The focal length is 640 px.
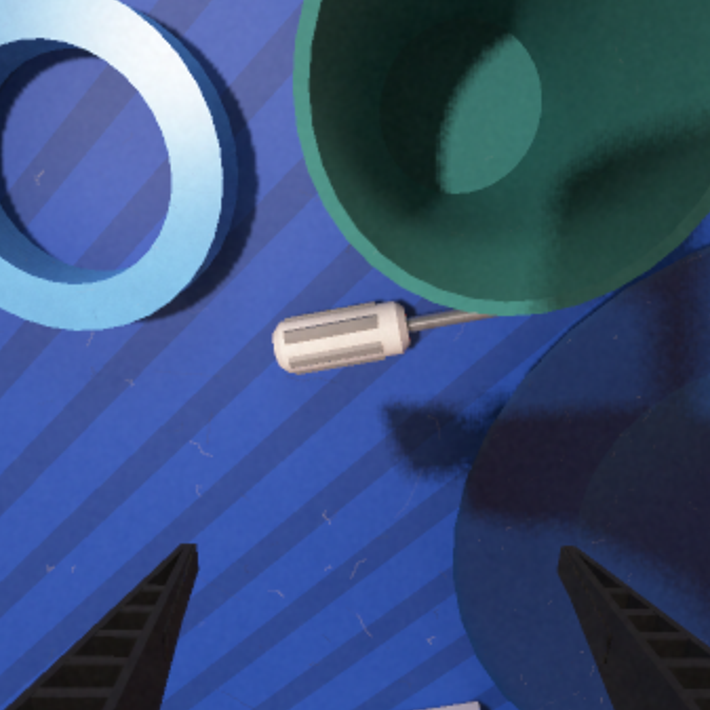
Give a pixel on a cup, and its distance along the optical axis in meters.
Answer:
(534, 51), 0.208 meters

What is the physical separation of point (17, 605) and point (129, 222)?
0.20 meters

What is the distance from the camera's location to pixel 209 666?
30.6 centimetres

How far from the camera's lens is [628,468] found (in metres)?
0.26

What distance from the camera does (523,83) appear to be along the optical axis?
215mm

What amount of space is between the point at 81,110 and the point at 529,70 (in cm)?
15.4

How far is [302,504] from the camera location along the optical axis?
275 mm

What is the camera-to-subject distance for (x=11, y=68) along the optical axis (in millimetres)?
221

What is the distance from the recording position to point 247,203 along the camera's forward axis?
0.23 meters

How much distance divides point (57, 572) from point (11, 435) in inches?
2.81

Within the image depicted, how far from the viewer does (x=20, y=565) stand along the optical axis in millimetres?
291

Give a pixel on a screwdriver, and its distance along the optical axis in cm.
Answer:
(352, 336), 22.8 cm

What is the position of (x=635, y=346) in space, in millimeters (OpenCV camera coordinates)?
(101, -3, 231)

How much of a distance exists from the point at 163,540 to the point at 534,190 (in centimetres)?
21.3

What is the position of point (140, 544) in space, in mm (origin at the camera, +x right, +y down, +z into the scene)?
(-98, 87, 285)

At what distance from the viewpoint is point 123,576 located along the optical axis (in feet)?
0.95
